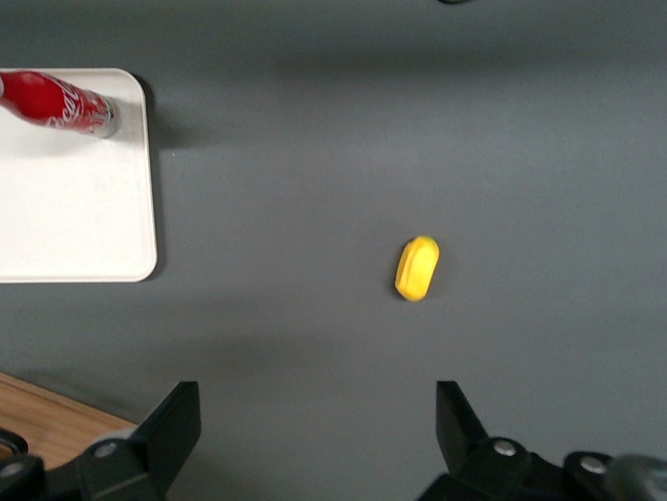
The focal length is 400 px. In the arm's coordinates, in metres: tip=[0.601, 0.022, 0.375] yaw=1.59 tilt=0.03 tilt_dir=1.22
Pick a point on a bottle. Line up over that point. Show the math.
Bottle: pixel (43, 99)
Going straight down, the gripper lands at: (325, 252)
Offset right in the image ≈ -0.257 m
Offset up in the image ≈ 0.170 m
Image right, in the arm's axes = (cos(yaw), sin(yaw)) = (cos(1.59), sin(1.59)) = (-0.019, 1.000)
Image up, in the arm's axes = (-sin(yaw), cos(yaw)) = (-1.000, -0.019)
Move = offset right * image right + offset up * image up = -0.257 * (-0.019, 1.000) + 0.170 * (-1.000, -0.019) = (-0.165, -0.260) m
Goal = tip + move = (0.601, 0.022) + (-0.165, -0.260) = (0.436, -0.238) m
Distance to move = sqrt((-0.165)^2 + (-0.260)^2) = 0.308 m
Lined up to begin with (within 0.02 m)? 0.308 >= 0.02, so no
